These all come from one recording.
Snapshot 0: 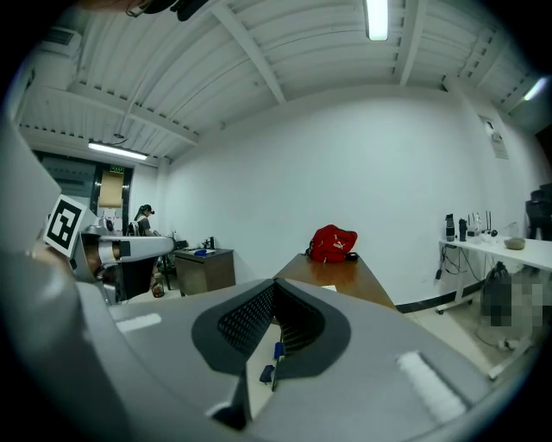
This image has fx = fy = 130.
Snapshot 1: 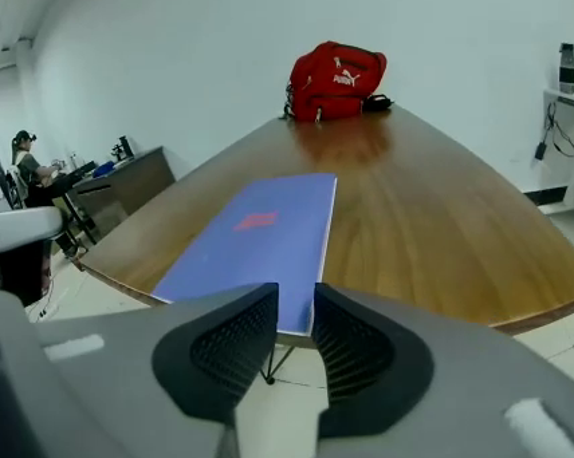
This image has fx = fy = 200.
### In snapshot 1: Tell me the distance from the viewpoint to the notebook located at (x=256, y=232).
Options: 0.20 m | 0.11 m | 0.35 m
0.20 m

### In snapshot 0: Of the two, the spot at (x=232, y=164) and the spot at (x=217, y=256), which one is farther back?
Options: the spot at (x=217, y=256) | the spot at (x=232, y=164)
the spot at (x=232, y=164)

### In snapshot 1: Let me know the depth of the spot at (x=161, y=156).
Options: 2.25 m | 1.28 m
1.28 m

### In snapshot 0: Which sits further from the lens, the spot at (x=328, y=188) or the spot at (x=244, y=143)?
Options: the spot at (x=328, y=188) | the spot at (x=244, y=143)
the spot at (x=244, y=143)

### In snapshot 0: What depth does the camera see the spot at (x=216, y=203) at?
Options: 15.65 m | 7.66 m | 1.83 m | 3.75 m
1.83 m

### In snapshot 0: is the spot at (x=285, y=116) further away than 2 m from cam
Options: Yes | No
No

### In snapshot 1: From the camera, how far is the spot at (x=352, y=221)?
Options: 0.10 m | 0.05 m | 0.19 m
0.19 m

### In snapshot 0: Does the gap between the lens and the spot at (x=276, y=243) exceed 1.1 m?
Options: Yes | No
Yes

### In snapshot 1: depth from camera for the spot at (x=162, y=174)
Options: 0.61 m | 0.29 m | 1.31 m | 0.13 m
1.31 m

